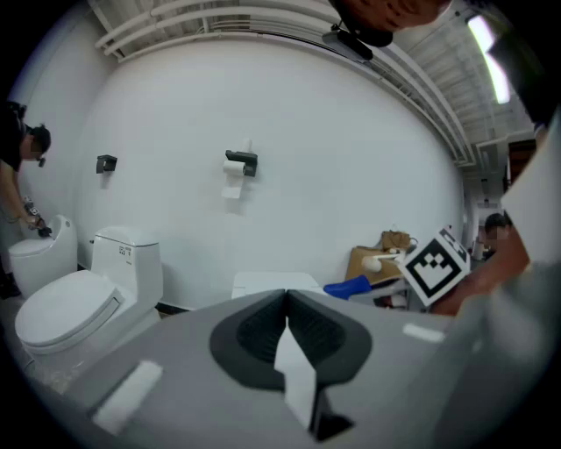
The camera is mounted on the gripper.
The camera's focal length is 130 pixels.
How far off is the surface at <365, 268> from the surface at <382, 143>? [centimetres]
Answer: Approx. 112.3 cm
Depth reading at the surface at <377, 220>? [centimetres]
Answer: Approx. 95.7 cm
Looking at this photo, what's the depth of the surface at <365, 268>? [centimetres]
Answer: Approx. 61.7 cm
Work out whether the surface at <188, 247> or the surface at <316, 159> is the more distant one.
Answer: The surface at <316, 159>
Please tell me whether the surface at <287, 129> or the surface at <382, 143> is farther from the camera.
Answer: The surface at <382, 143>
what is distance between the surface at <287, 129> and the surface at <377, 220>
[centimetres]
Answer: Approx. 98.0 cm
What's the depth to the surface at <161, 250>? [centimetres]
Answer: Approx. 66.2 cm
